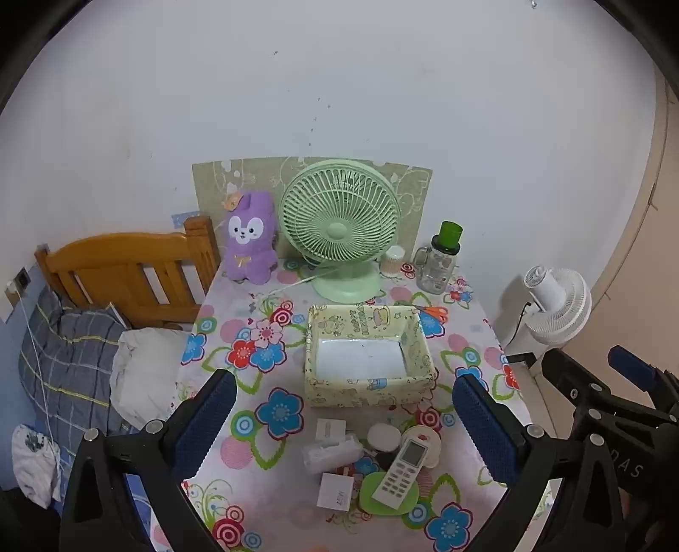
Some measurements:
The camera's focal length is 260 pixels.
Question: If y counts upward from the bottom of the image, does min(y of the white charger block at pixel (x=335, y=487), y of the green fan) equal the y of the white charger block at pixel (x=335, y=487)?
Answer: yes

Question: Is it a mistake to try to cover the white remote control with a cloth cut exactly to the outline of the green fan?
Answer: no

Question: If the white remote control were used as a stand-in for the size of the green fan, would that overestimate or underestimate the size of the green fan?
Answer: underestimate

